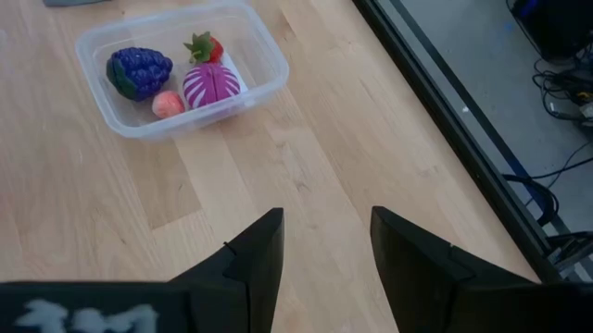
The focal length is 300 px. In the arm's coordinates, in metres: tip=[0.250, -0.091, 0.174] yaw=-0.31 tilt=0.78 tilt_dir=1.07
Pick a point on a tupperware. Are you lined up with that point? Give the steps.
Tupperware: at (176, 70)
Spot straight below the gripper: (272, 267)
Gap right in the picture ≈ -0.113 m
Gap up in the picture ≈ 0.201 m
Picture right, in the arm's axes = (cos(yaw), sin(yaw)) = (cos(-0.31), sin(-0.31)) = (0.952, -0.305)
Picture up, in the arm's axes = (-sin(yaw), cos(yaw)) = (0.305, 0.952)
Move = gap right × picture right + gap up × picture up = -0.113 × (0.952, -0.305) + 0.201 × (0.305, 0.952) = (-0.046, 0.226) m
New position = tip + move = (0.250, -0.091) + (-0.046, 0.226) = (0.204, 0.135) m
Length of the move = √((-0.046)² + 0.226²) = 0.231 m
Lined up (within 0.02 m)? 0.231 ≥ 0.02, so no
